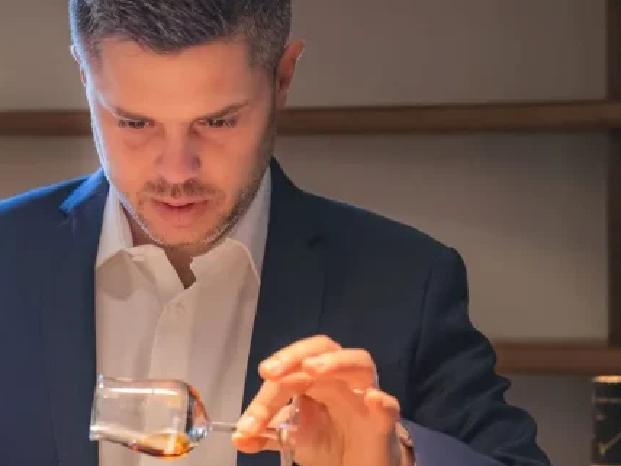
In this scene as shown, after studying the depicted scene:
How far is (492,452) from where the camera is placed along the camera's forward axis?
1.94m

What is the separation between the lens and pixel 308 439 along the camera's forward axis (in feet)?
5.15

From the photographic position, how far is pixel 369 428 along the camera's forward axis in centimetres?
154

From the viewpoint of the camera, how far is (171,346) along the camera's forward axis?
2046mm

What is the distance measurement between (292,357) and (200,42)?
504 millimetres

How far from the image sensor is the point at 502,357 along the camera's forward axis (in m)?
2.92

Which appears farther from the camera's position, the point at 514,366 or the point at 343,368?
the point at 514,366

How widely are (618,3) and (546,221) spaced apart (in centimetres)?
43

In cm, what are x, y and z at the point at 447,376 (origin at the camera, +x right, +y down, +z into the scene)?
(15, 16, 203)

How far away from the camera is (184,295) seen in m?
2.05

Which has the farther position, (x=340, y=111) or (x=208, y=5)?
(x=340, y=111)

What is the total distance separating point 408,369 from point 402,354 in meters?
0.02

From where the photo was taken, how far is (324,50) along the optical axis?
325 centimetres

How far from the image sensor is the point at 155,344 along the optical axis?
2047 millimetres

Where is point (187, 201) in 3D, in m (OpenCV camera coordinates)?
(-0.13, -0.03, 1.88)

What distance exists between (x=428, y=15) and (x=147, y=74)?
146cm

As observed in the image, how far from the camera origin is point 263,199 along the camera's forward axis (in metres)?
2.13

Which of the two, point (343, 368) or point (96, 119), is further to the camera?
point (96, 119)

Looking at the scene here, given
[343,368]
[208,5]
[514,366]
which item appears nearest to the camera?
[343,368]

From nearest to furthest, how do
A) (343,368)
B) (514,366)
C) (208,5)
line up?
(343,368) → (208,5) → (514,366)

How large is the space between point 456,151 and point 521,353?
0.46 metres

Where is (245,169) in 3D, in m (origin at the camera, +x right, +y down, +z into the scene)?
(-0.07, -0.07, 1.92)
